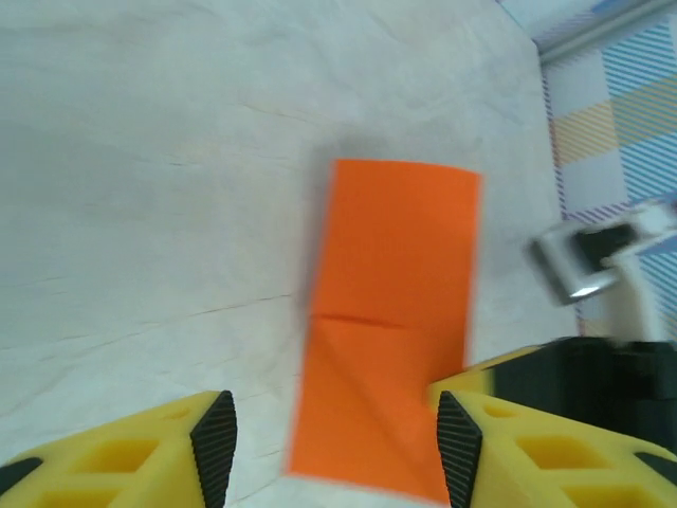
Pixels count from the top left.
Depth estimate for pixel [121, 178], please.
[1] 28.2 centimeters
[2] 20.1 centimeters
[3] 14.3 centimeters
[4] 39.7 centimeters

[2]

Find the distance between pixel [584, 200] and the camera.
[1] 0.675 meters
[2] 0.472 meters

[1]

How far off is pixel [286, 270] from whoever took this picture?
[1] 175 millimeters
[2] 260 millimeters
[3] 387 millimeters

[2]

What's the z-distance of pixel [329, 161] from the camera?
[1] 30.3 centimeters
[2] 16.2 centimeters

[1]

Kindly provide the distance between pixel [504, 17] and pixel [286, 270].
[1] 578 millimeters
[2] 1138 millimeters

[1]

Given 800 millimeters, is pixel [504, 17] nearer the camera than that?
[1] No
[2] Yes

[2]

